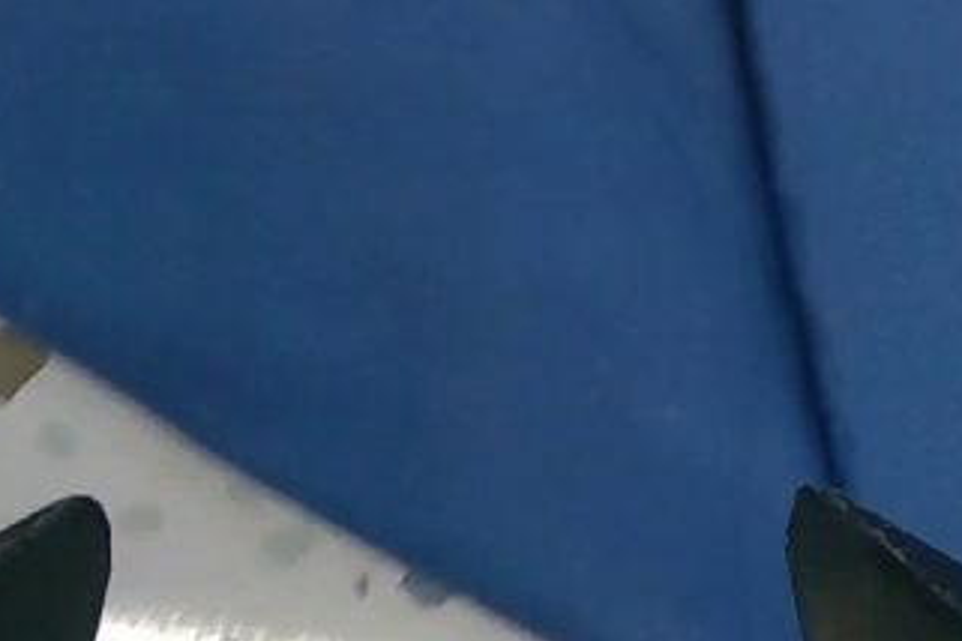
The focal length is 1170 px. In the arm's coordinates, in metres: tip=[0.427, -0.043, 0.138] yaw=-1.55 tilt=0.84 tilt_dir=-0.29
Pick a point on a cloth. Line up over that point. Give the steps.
Cloth: at (466, 31)
Going straight down, the gripper lands at: (293, 399)
Error right in the picture ≈ 0.038 m
Error up in the picture ≈ 0.082 m
Picture right, in the arm's axes = (cos(yaw), sin(yaw)) = (cos(-1.55), sin(-1.55)) = (0.021, -1.000)
Picture up, in the arm's axes = (-sin(yaw), cos(yaw)) = (1.000, 0.021)
Move = error right · picture right + error up · picture up = 0.038 · (0.021, -1.000) + 0.082 · (1.000, 0.021) = (0.083, -0.036) m
Goal = tip + move = (0.427, -0.043) + (0.083, -0.036) = (0.510, -0.079) m
Distance to move = √(0.083² + (-0.036)²) = 0.090 m
Lined up before the move (within 0.02 m)? 0.090 ≥ 0.02, so no
